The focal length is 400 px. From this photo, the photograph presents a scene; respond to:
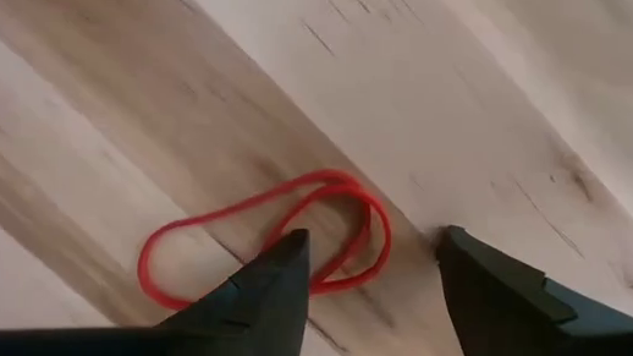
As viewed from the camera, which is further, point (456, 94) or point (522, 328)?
point (456, 94)

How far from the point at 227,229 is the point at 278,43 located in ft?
0.17

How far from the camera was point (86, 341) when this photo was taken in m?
0.04

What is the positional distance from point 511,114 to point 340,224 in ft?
0.17

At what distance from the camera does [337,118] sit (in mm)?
103

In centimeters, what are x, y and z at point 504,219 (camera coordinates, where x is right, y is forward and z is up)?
(5.1, 10.5, -1.1)

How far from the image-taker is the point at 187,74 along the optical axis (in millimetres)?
105

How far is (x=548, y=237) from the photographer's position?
10.4 centimetres

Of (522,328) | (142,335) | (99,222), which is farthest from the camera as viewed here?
(99,222)

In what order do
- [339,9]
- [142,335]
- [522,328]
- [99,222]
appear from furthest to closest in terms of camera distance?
[99,222]
[339,9]
[522,328]
[142,335]

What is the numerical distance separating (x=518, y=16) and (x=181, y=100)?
0.288ft

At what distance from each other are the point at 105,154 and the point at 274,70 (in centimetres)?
5.3

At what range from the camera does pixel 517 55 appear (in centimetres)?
9.5

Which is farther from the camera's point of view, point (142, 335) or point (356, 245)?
point (356, 245)

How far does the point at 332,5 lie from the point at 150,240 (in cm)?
8.2

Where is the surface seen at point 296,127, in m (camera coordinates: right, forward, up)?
(-0.005, 0.105, 0.013)

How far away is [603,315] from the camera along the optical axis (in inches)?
2.29

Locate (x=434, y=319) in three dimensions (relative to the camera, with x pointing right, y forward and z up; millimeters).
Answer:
(35, 114, -41)

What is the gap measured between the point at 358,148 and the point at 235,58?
0.129ft

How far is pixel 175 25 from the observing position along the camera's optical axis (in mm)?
103

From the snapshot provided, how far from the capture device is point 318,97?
10.3 centimetres

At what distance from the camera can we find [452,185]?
104mm

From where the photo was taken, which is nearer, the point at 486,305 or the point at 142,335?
the point at 142,335
